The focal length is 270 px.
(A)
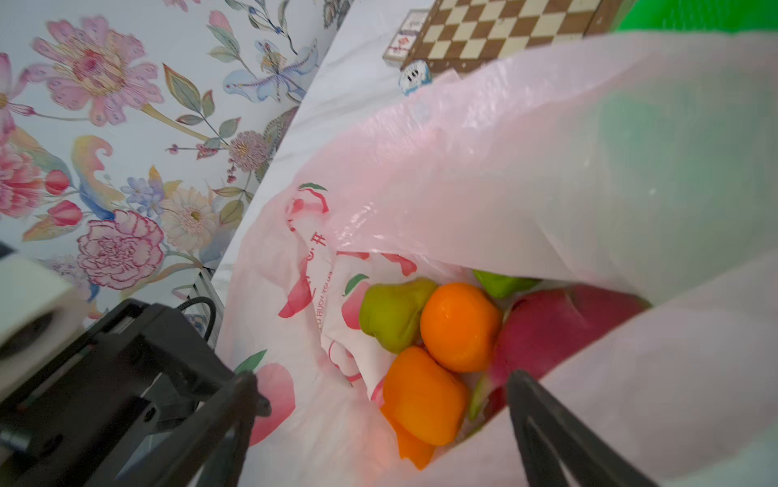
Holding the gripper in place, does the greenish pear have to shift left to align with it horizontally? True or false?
True.
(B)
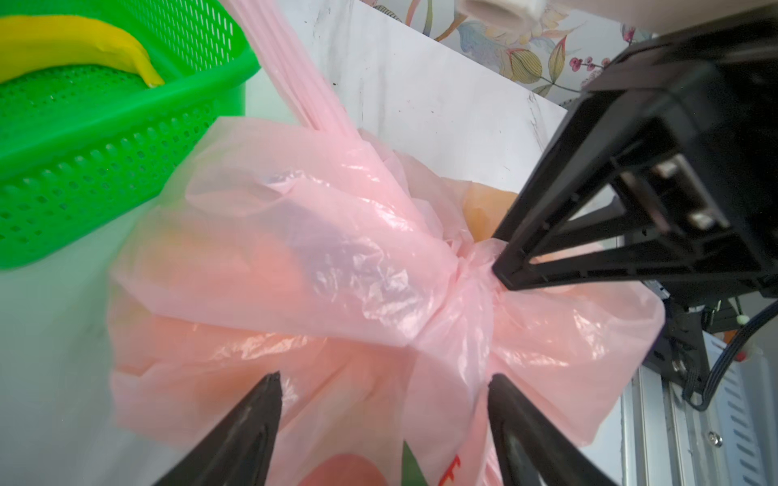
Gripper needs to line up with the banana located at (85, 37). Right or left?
Left.
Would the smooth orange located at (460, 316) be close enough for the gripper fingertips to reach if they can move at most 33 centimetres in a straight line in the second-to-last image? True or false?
True.
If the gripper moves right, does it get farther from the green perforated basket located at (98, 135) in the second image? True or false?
True.
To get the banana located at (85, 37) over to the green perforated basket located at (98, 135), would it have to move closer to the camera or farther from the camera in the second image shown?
Closer.
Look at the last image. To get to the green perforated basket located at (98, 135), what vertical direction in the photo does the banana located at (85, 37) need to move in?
Down.
